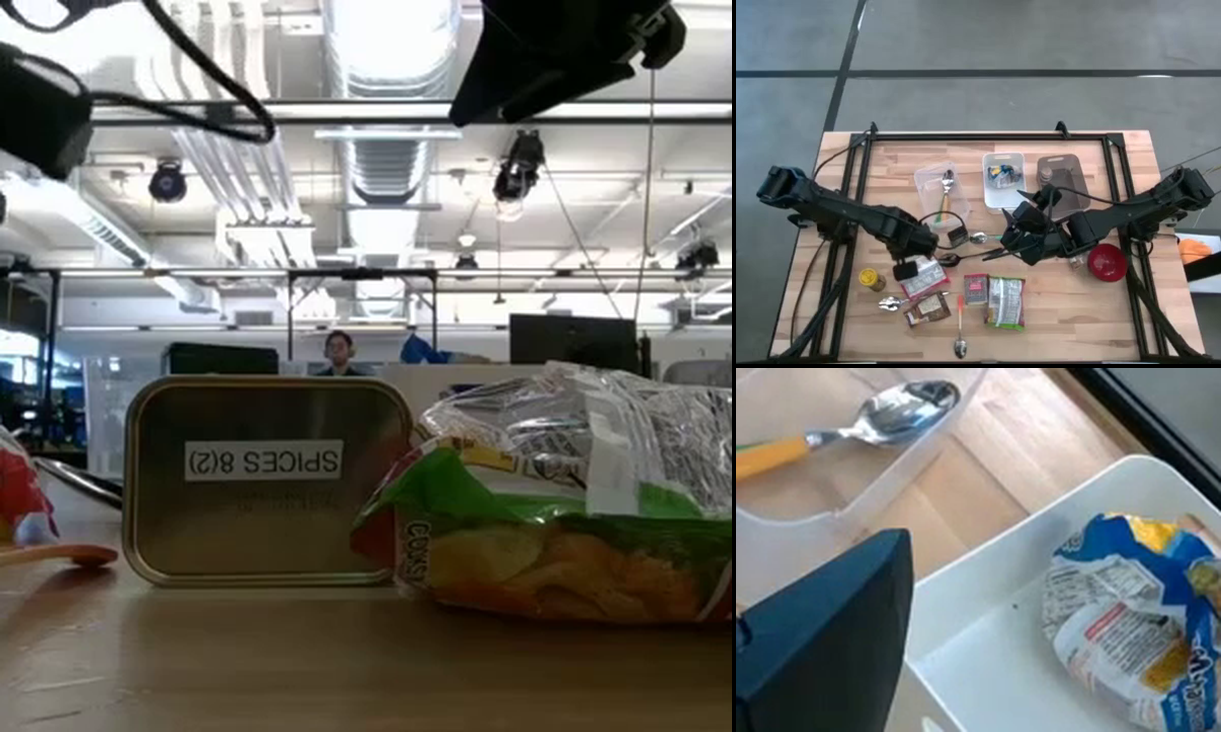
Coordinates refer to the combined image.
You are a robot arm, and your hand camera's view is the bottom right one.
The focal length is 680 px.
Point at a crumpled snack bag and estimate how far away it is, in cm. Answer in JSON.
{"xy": [1141, 622], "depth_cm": 31.1}
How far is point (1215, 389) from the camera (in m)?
2.310
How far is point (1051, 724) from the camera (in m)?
0.336
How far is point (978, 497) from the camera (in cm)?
42.7
